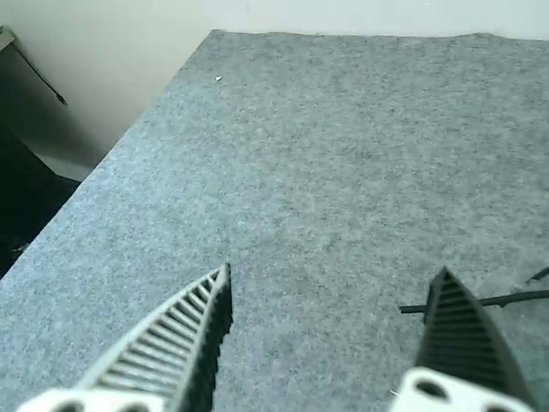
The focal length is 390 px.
**Question:** I need to know which of the point at (523, 362) and the point at (349, 153) is farther from the camera. Reply in plain English.
**Answer:** Of the point at (523, 362) and the point at (349, 153), the one with the larger depth is the point at (349, 153).

**Question:** Is the point at (149, 131) more distant from the camera than 300 millimeters? Write 1 for yes and 0 for no.
**Answer:** 1

**Question:** How far off is the point at (161, 374) from whoever took this picture? Reply in plain English.
**Answer:** In camera coordinates, the point at (161, 374) has a depth of 80 millimeters.

**Question:** What's the distance from my viewpoint to the point at (294, 96)? Reply in plain English.
**Answer:** The point at (294, 96) sits 453 millimeters from the camera.

**Question:** Which is the closer of the two, the point at (57, 320) or the point at (38, 26)? Reply in plain English.
**Answer:** Weighing the point at (57, 320) against the point at (38, 26) for camera distance, the nearer is the point at (57, 320).

**Question:** I want to know how far the point at (294, 96) is from the point at (57, 320). Reply in plain English.
**Answer:** Measured in 3D, the distance from the point at (294, 96) to the point at (57, 320) is 339 millimeters.

